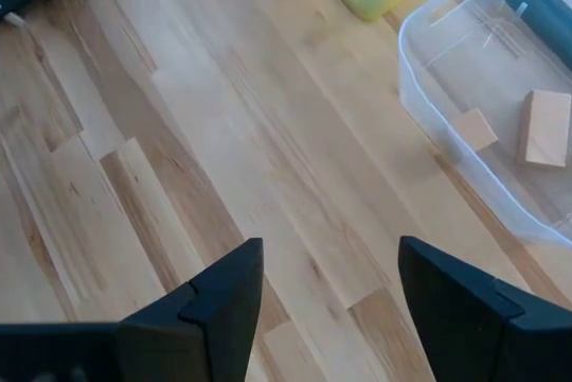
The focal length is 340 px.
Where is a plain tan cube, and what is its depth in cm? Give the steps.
Pixel: (543, 134)
Edges: (541, 166), (548, 91)
Apparent span = sqrt((548 - 541)^2 + (166 - 91)^2) = 75 px
Actual span: about 6.2 cm
Distance = focal length * actual span / apparent span = 340 * 6.2 / 75 = 28.1 cm
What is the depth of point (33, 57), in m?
0.38
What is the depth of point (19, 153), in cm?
35.8
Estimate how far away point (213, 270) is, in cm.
8.1
